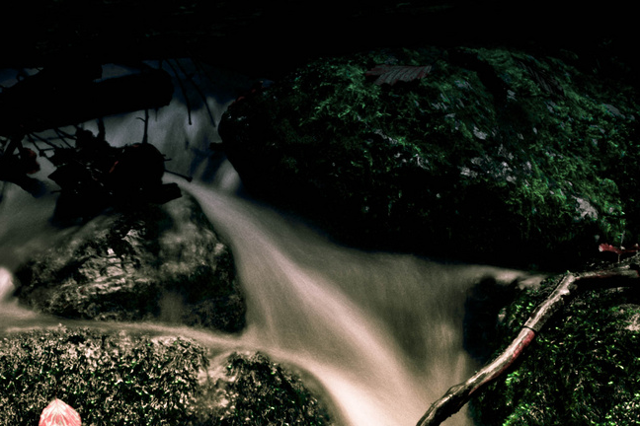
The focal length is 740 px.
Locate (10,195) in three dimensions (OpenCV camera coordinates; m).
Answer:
(-1.88, -0.12, 4.38)

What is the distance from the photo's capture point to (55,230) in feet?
12.7

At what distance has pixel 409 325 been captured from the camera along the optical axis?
14.1ft

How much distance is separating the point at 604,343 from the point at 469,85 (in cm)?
205

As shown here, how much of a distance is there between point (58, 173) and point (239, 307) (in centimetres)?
124

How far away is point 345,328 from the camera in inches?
164

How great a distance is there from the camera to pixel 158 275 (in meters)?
3.65

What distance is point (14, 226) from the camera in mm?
4075

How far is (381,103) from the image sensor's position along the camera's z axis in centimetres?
476

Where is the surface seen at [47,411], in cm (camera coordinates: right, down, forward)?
(-113, 82, 289)

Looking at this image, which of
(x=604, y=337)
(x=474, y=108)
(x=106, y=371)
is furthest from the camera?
(x=474, y=108)

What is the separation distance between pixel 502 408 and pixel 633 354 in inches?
24.3

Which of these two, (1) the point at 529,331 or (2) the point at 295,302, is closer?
(1) the point at 529,331

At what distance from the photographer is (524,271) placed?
4.48 metres

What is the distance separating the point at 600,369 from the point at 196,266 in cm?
197

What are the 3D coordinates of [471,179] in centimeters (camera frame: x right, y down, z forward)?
(85, -17, 454)

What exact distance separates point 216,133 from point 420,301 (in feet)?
6.67

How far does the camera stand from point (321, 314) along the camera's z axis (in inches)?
165

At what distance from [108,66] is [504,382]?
12.2ft

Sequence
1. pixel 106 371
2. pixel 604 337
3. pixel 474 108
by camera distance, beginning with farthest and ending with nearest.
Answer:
pixel 474 108
pixel 604 337
pixel 106 371

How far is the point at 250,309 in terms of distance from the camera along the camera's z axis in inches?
157
